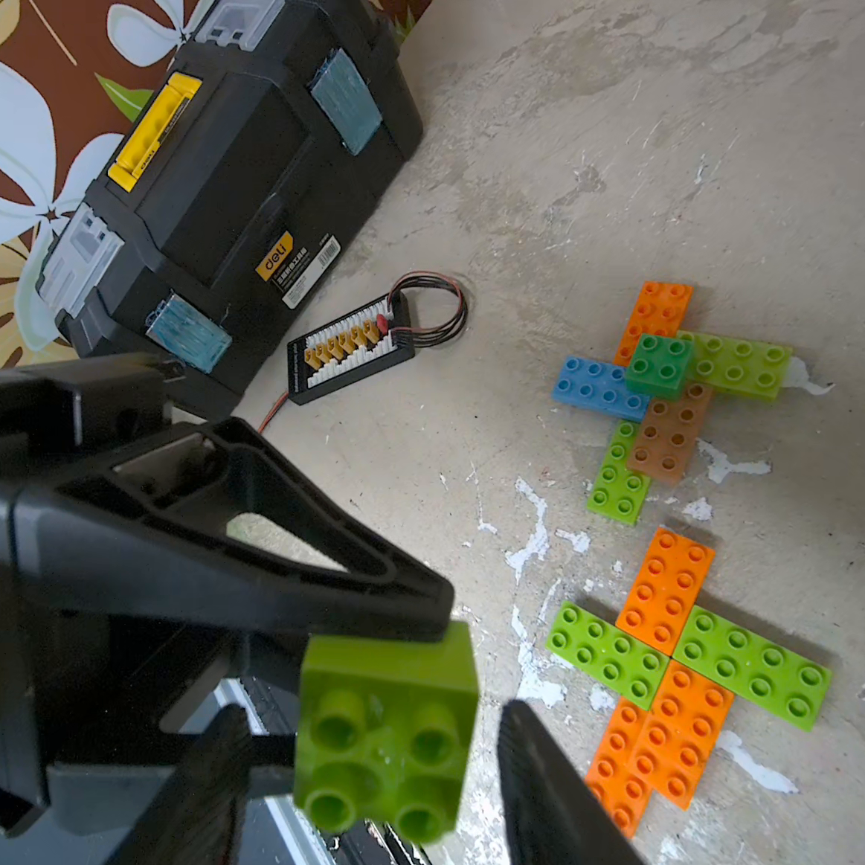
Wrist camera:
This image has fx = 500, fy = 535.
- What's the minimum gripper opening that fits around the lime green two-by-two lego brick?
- approx. 1.2 in
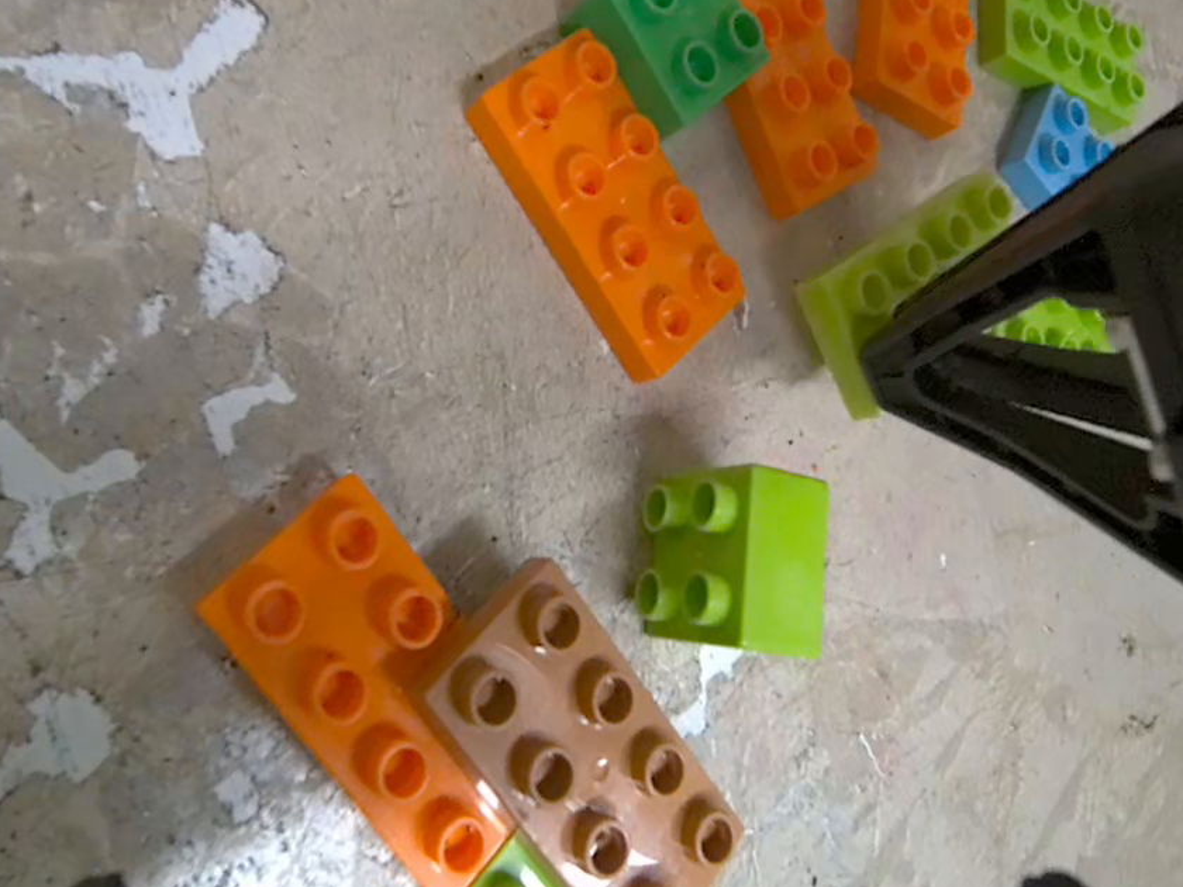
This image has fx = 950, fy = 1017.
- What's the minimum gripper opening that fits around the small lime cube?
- approx. 1.4 in
